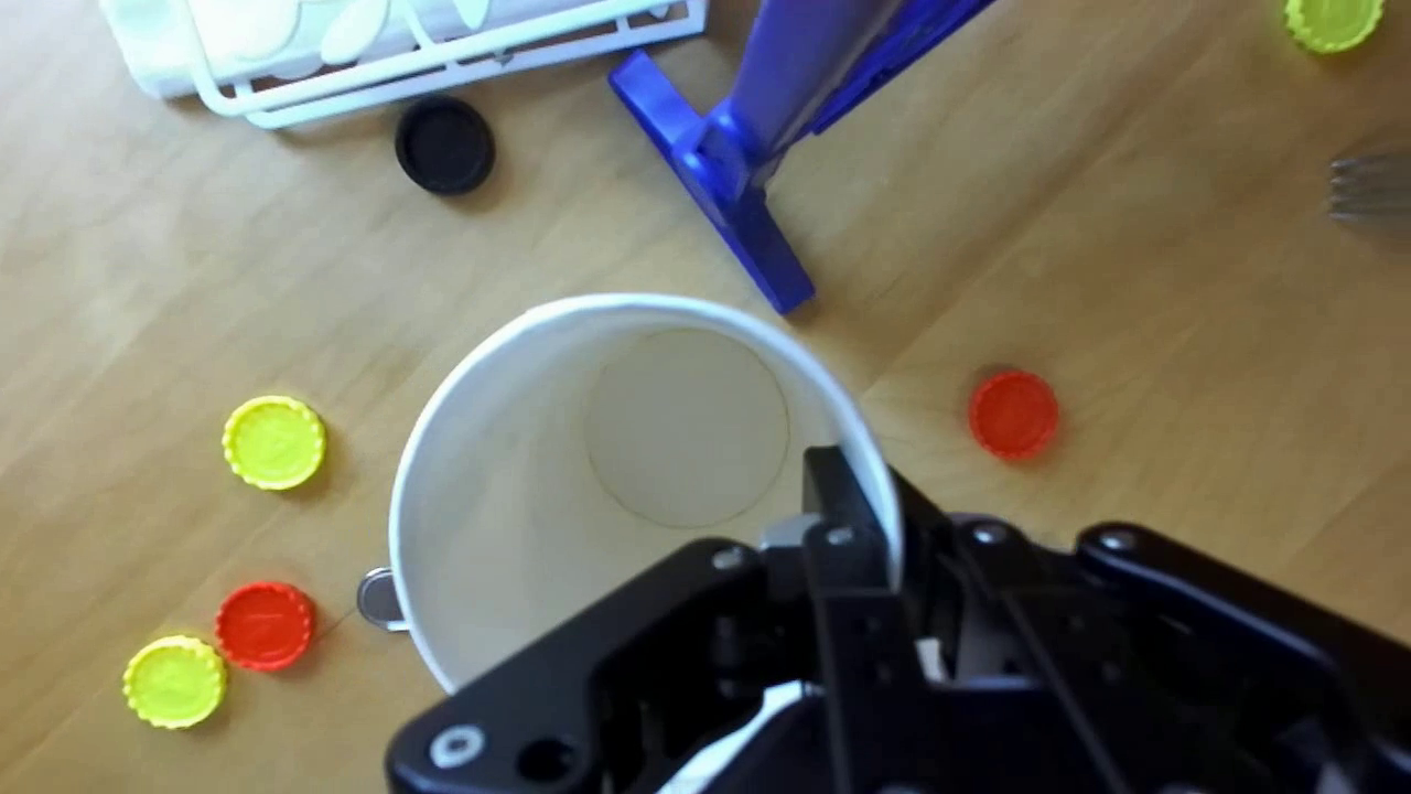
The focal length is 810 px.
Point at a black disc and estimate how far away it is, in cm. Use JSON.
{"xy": [445, 147], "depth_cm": 26.9}
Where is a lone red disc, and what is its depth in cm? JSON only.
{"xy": [1015, 415], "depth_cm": 29.7}
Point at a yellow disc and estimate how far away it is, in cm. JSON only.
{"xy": [275, 442], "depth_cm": 27.7}
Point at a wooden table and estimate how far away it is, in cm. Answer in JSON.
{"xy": [143, 309], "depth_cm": 27.4}
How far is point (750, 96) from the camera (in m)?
0.17
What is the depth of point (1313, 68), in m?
0.29
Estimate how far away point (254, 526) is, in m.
0.28
